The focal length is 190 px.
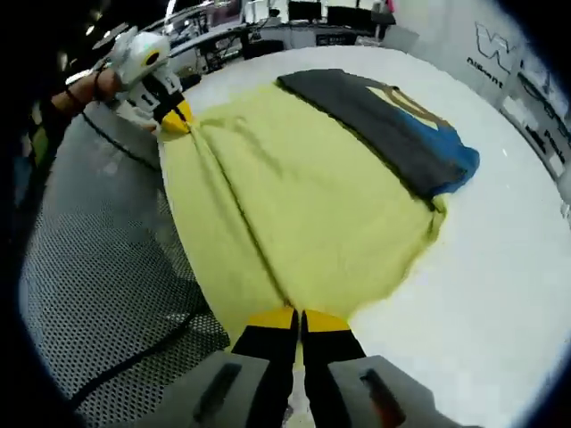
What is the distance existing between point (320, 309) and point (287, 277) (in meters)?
0.032

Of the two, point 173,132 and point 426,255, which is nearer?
point 426,255

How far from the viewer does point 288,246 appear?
0.456 feet

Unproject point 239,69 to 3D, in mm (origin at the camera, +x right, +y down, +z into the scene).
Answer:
(-147, -390, 344)

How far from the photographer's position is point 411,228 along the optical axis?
0.140 meters

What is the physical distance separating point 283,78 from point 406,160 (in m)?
0.253

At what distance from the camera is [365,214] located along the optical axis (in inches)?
5.87

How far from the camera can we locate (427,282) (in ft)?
0.394

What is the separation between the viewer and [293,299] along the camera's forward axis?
11.7cm

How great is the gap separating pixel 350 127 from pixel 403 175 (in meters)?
0.088

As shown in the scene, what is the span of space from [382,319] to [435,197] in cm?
12.5

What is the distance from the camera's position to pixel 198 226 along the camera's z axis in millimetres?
154

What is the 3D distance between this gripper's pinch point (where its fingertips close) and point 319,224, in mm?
58

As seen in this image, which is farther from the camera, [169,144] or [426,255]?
[169,144]

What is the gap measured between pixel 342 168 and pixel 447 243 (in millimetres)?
125

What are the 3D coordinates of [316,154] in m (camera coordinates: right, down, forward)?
(0.019, -0.069, 0.180)

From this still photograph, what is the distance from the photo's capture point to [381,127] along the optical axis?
0.195 metres

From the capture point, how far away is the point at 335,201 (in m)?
0.156

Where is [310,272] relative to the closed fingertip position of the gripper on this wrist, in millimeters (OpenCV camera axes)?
(-2, -21, 0)

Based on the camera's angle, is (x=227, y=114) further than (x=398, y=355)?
Yes

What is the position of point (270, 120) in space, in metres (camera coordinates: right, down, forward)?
(-0.033, -0.130, 0.212)

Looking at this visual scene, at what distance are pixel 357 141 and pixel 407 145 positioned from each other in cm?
6.2

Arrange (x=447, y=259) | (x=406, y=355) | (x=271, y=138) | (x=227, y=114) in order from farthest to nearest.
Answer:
(x=227, y=114), (x=271, y=138), (x=447, y=259), (x=406, y=355)

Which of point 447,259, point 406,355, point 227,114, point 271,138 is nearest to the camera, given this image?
point 406,355

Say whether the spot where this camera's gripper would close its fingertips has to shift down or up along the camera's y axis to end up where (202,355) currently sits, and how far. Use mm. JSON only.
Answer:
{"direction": "down", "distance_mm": 52}

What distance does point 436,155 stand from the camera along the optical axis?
0.560 ft

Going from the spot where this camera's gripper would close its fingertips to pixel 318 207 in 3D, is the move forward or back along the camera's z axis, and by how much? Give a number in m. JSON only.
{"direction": "forward", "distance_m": 0.027}
